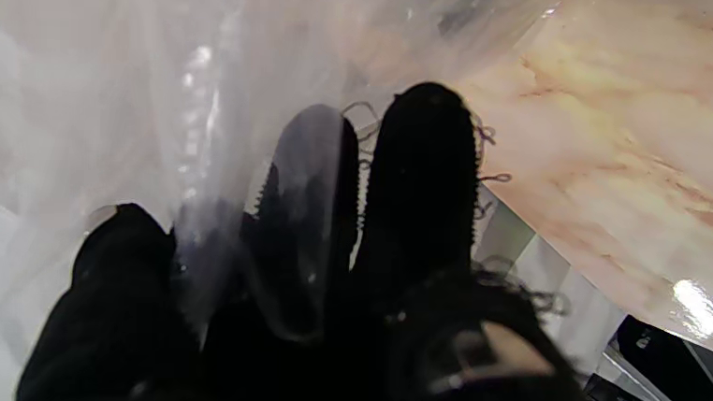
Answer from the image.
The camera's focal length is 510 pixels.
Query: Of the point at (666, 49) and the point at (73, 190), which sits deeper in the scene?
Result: The point at (73, 190).
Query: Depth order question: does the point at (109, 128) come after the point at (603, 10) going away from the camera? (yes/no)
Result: Yes.
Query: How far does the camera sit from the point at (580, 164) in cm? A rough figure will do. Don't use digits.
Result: Thirty-seven centimetres.
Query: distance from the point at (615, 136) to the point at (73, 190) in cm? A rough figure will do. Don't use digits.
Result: Thirty-five centimetres.
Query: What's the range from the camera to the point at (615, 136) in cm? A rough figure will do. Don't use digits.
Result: Thirty-one centimetres.
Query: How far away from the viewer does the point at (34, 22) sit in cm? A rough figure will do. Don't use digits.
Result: Thirty-two centimetres.
